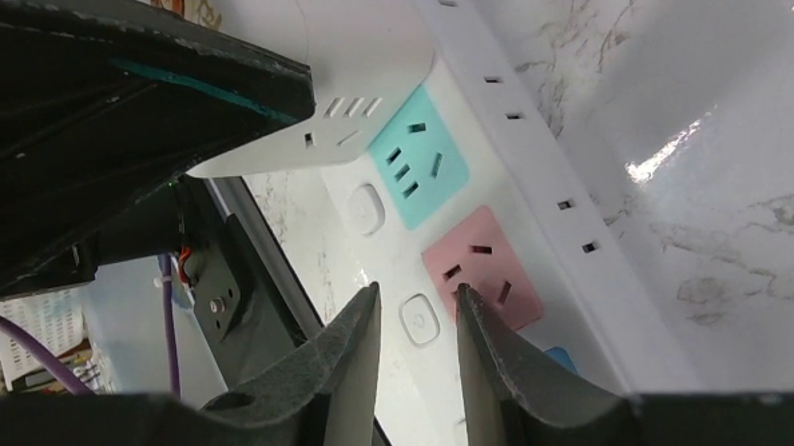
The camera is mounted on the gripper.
- If the pink outlet at (x=480, y=269) were pushed sideways until it fit snugly against the white cube at (x=354, y=26), which way would it travel in the photo, left or right?
- Left
- Of the two ends of the x-interval covering the pink outlet at (x=480, y=269) and the white cube at (x=354, y=26), which, right or left, is set by the white cube at (x=354, y=26)?
- Left
